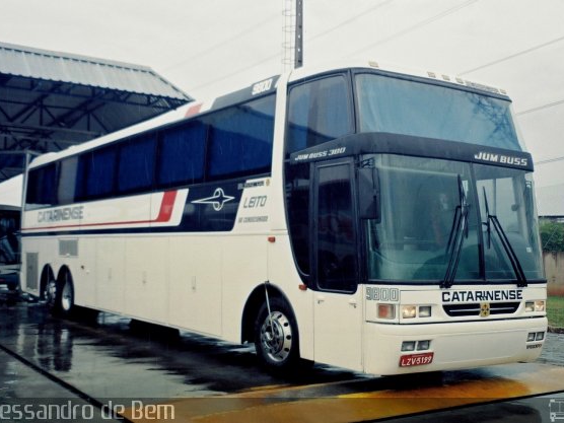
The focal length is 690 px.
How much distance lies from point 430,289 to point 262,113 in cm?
350

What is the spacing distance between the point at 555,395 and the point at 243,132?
5132 millimetres

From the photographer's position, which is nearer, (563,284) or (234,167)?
(234,167)

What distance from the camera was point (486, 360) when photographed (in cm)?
749

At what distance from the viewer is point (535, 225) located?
813 cm

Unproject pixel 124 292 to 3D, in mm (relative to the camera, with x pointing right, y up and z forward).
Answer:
(-2947, -1517, 13018)

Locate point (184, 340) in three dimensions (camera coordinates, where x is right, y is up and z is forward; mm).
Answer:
(-1759, -2316, 12498)

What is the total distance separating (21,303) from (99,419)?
15.0m

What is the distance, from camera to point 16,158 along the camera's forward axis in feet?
102

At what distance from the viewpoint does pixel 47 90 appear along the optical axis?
22622 mm

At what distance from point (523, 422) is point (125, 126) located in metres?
23.0

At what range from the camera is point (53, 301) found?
644 inches

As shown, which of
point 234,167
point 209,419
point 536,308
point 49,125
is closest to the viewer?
point 209,419

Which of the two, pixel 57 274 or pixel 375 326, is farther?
pixel 57 274

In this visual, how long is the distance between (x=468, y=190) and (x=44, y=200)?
12.7m

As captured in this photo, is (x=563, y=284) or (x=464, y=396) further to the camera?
(x=563, y=284)

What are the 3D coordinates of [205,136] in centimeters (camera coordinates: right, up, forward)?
(-116, 114, 1053)

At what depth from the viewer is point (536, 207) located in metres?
8.20

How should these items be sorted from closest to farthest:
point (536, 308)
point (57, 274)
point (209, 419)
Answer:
point (209, 419) → point (536, 308) → point (57, 274)

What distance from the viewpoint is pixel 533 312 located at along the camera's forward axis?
789 cm

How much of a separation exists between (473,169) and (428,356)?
7.20ft

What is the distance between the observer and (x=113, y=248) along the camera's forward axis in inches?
533

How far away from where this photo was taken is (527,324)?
778cm
